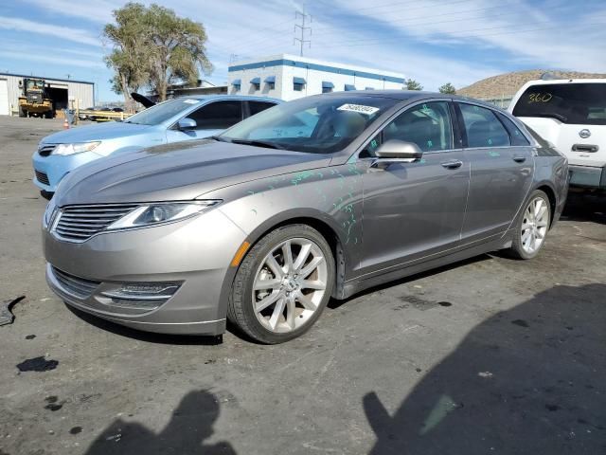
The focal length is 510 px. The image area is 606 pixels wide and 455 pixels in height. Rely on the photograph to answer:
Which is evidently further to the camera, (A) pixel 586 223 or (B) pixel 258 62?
(B) pixel 258 62

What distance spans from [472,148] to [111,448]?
3.52 m

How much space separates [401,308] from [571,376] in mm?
1228

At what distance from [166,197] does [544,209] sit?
13.6ft

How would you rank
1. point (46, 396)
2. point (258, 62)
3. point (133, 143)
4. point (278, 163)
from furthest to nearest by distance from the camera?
point (258, 62), point (133, 143), point (278, 163), point (46, 396)

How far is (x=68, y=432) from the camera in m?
2.25

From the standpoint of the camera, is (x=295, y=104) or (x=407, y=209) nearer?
(x=407, y=209)

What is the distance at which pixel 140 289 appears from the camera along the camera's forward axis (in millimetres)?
2760

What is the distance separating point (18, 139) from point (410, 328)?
61.9 feet

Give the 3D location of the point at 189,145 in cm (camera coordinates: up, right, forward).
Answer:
(63, -87, 390)

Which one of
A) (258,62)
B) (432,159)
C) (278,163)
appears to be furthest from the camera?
(258,62)

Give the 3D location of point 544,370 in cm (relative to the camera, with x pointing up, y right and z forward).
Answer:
(-84, 142, 298)

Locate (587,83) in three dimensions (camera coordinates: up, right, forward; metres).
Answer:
(2.06, 4.08, 7.27)

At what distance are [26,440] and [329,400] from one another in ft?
4.52

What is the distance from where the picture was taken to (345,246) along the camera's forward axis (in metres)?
3.32

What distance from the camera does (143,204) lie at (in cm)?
274

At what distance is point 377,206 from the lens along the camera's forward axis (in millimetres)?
3441

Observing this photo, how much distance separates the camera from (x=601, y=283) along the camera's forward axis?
4.60 meters

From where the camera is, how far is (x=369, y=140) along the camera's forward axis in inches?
139

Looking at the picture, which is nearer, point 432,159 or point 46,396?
point 46,396

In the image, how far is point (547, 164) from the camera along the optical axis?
5125 millimetres

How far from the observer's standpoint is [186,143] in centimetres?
405

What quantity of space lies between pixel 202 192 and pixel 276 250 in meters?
0.59
